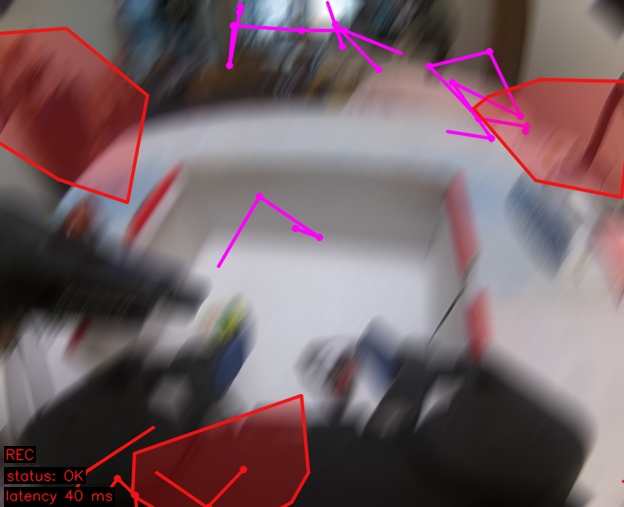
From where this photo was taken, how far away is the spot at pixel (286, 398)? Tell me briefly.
I'd say 23.3 cm.
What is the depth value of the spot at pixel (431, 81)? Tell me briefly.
I'd estimate 59.9 cm.
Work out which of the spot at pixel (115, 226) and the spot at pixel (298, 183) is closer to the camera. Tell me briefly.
Going with the spot at pixel (298, 183).
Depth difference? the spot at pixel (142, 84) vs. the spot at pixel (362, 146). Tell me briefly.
About 189.9 cm.
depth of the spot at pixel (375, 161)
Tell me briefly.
Close to 42.7 cm.
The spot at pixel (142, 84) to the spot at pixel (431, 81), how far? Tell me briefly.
~314.7 cm
